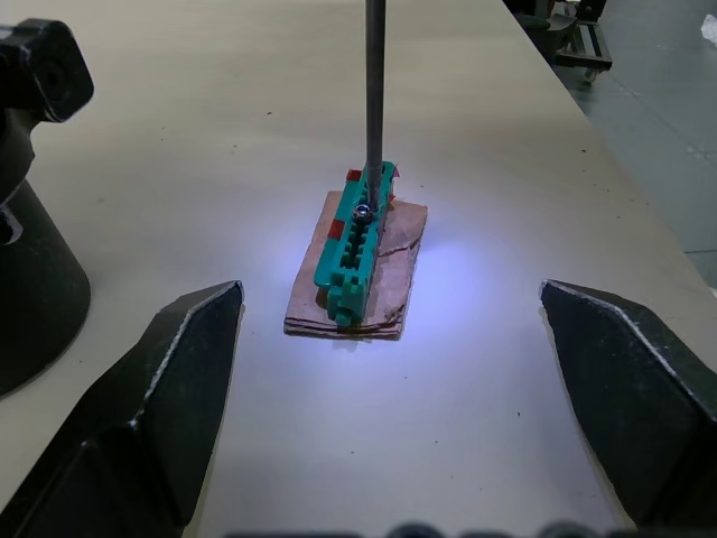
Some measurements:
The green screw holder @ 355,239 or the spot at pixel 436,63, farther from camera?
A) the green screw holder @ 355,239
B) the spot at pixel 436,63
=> B) the spot at pixel 436,63
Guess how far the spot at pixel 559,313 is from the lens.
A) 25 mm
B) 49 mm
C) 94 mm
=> C) 94 mm
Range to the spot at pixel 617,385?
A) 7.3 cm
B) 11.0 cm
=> A) 7.3 cm
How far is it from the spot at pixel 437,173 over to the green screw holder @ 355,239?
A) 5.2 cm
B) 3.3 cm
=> A) 5.2 cm
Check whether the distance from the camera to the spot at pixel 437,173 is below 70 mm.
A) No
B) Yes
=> A) No
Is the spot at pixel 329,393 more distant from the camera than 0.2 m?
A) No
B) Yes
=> A) No
